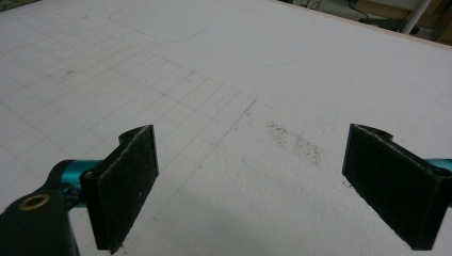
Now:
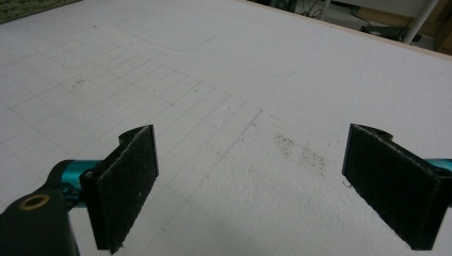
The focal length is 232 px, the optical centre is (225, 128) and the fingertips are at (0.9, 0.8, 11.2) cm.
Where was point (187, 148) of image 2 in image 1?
[179, 138]
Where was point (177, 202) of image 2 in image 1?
[168, 191]
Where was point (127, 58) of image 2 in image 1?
[119, 48]
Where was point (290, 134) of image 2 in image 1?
[284, 124]
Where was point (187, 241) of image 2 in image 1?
[178, 230]
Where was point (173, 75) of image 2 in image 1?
[166, 66]
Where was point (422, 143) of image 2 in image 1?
[418, 132]
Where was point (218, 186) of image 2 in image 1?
[210, 175]
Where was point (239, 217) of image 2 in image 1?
[231, 205]
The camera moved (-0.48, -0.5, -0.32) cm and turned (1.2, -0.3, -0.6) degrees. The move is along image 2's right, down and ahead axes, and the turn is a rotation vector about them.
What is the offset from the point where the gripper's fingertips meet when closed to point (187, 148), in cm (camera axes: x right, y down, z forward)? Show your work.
Same point in image 1: (179, 138)
Lens distortion: small
With the camera's turn undone = (179, 138) rotated by (-1.2, 0.3, 0.6) degrees = (180, 142)
Shift in x = 180 - 187 = -7 px, too small to triangulate
Depth ~ 19.4 cm
Right of the camera = (x - centre x) * depth / focal length = (187 - 225) * 19.4 / 232 = -3.2 cm
Down from the camera = (y - centre y) * depth / focal length = (148 - 128) * 19.4 / 232 = 1.7 cm
From the fingertips = (right, down, depth) - fingertips = (-3.2, 1.7, 19.4) - (0.9, 0.8, 11.2) = (-4.1, 0.9, 8.2) cm
If I closed now, would that point be between the fingertips? no
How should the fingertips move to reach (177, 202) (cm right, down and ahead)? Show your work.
Same point in image 1: (168, 191)
Lens distortion: small
With the camera's turn undone = (168, 191) rotated by (-1.2, 0.3, 0.6) degrees = (168, 196)
Shift in x = 168 - 177 = -9 px, too small to triangulate
Depth ~ 16.1 cm
Right of the camera = (x - centre x) * depth / focal length = (177 - 225) * 16.1 / 232 = -3.3 cm
Down from the camera = (y - centre y) * depth / focal length = (202 - 128) * 16.1 / 232 = 5.1 cm
From the fingertips = (right, down, depth) - fingertips = (-3.3, 5.1, 16.1) - (0.9, 0.8, 11.2) = (-4.2, 4.3, 4.9) cm
If I closed now, would that point be between the fingertips? no
